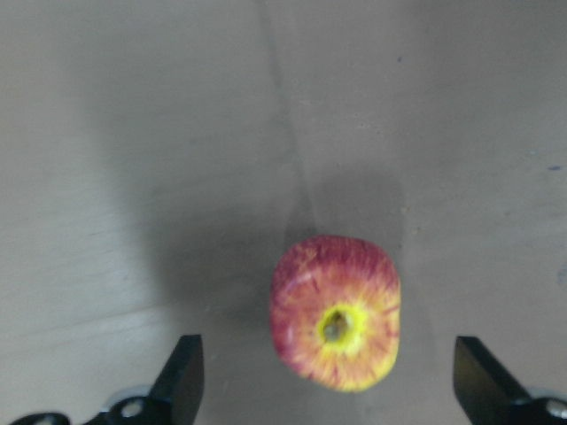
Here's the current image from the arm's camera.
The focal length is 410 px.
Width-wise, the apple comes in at 5.2 cm.
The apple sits 16.4 cm from the camera.
